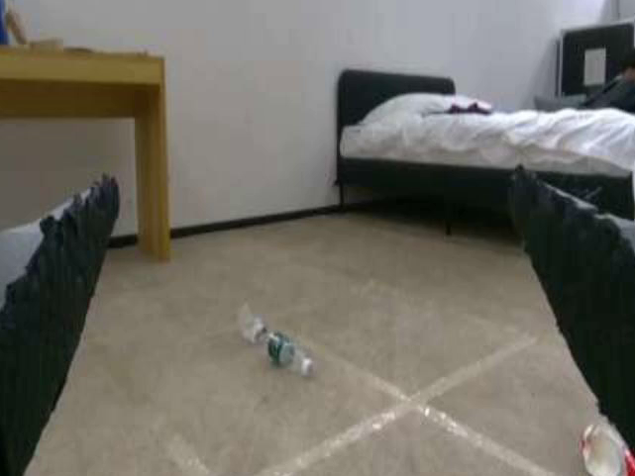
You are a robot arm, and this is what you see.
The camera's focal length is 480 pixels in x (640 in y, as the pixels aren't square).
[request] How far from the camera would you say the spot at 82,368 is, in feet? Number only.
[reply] 4.5
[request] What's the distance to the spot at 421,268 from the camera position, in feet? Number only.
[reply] 7.7
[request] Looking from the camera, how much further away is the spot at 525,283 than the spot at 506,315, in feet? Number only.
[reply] 1.1
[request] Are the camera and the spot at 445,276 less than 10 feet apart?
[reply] Yes.
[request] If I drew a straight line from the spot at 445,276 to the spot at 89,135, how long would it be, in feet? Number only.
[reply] 6.4
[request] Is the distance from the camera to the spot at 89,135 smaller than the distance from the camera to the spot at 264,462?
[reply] No.
